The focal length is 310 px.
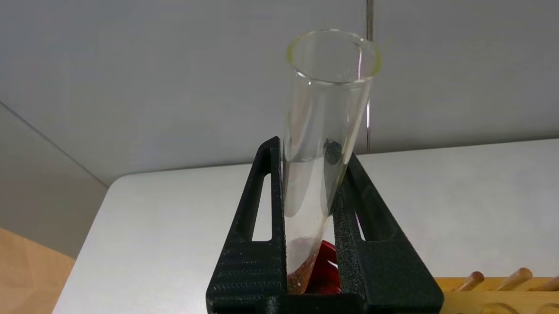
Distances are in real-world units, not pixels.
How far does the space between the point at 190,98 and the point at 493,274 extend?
13.87 inches

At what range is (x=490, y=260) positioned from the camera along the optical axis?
29.0 centimetres

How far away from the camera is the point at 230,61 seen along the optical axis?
30.0cm

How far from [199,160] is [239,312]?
15.04 inches

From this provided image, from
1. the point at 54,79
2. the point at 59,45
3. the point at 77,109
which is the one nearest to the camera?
the point at 59,45

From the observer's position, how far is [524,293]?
0.20m

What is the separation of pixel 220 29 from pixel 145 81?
10.9 cm

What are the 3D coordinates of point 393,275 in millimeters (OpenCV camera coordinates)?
(26, 27, 70)

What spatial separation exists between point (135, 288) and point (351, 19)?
371 millimetres

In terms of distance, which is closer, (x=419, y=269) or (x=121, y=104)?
(x=419, y=269)

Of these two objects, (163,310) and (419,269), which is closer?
(419,269)

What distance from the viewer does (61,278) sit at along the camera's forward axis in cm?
133.9

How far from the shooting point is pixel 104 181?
492mm

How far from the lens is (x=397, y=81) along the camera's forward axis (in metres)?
0.31

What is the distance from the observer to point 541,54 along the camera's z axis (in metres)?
0.27

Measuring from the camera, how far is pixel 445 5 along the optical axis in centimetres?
24.4

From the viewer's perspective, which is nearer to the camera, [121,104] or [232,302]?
[232,302]

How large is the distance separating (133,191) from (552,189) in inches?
20.46

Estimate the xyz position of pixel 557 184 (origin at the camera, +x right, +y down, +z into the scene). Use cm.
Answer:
(29.1, 2.8, 31.8)

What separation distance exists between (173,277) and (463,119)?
1.252 ft

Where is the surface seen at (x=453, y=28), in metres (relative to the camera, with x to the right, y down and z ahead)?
(0.149, -0.110, 0.259)

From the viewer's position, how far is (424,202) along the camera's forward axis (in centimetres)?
33.9

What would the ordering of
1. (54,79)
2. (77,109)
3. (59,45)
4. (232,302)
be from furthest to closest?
1. (77,109)
2. (54,79)
3. (59,45)
4. (232,302)
